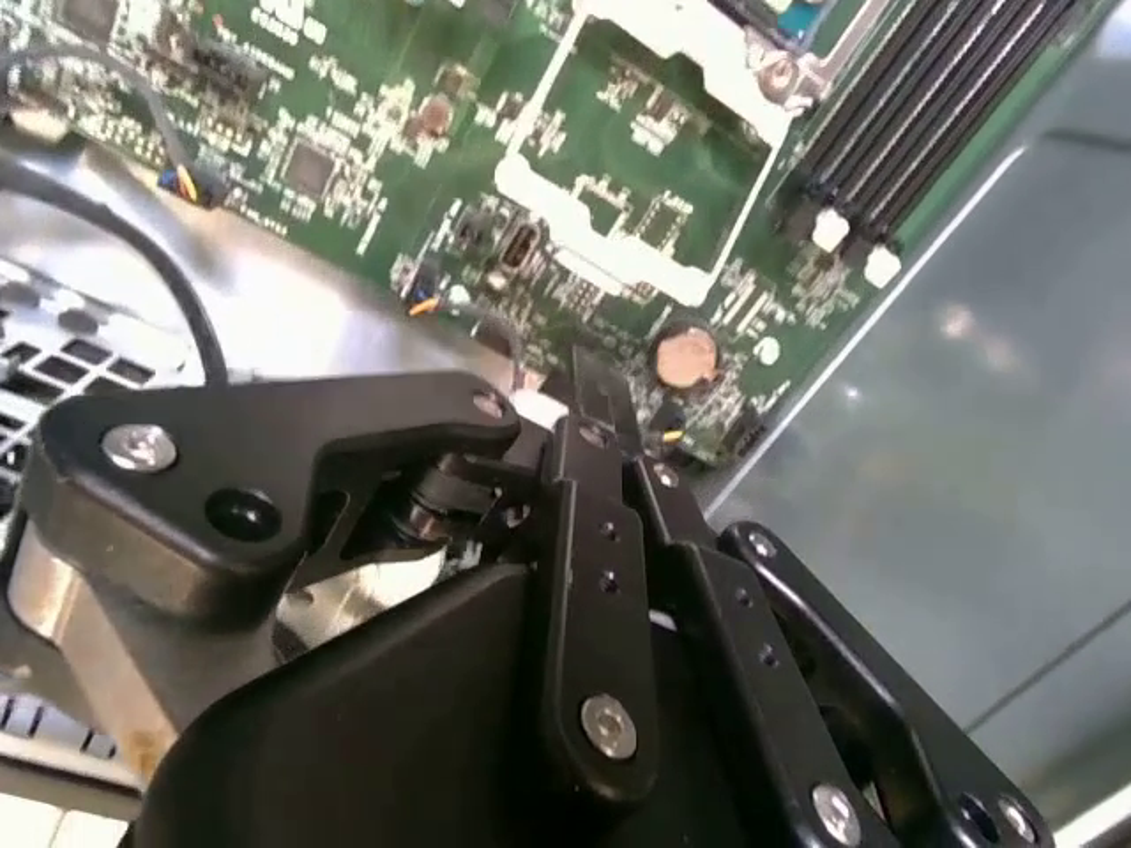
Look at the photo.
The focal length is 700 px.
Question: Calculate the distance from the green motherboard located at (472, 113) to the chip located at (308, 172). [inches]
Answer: ~1.9 in

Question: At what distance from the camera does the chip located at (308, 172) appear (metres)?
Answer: ~0.189 m

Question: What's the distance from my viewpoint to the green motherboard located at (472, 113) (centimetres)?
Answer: ~18.6 cm

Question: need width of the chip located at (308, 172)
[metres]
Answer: ~0.011 m

